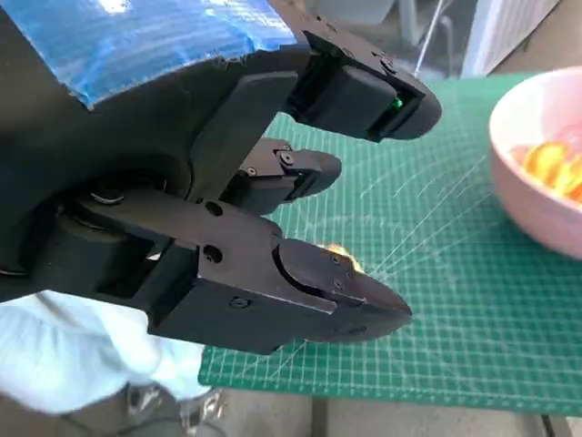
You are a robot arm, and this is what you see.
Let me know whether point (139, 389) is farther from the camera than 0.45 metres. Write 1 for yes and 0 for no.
1
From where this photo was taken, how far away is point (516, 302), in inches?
~12 inches
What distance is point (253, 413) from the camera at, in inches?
~36 inches
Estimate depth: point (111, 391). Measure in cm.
~70 centimetres
